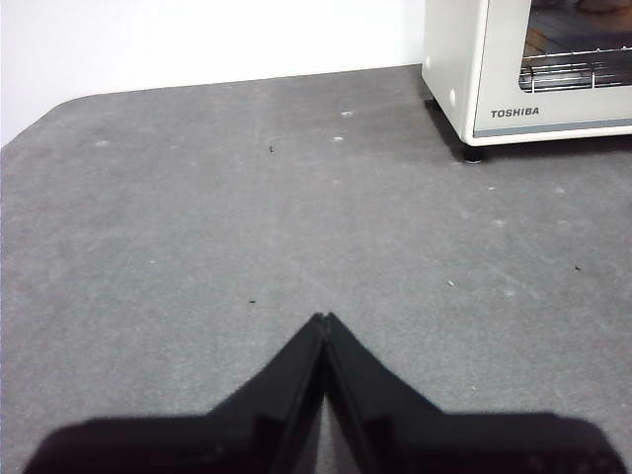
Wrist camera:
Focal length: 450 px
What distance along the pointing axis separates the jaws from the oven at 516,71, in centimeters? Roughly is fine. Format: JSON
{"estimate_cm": 29}
